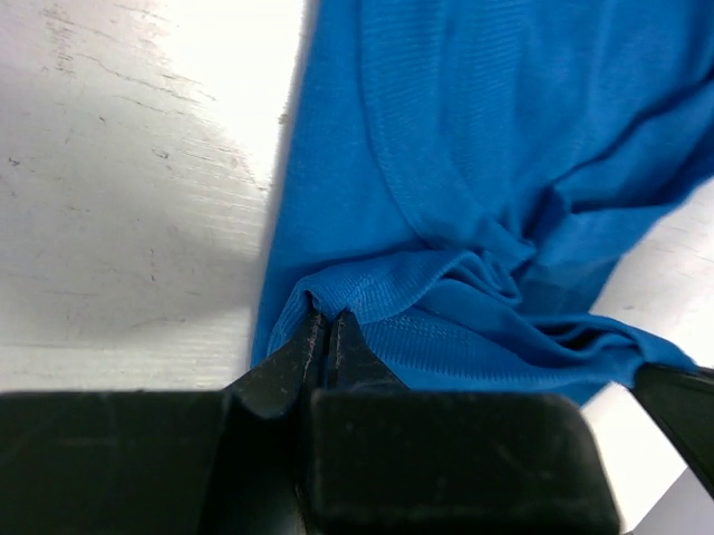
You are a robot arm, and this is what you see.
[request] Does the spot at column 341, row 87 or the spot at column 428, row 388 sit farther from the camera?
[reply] The spot at column 428, row 388
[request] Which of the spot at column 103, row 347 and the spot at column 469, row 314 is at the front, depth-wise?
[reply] The spot at column 103, row 347
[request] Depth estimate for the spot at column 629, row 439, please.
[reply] 41.2 cm
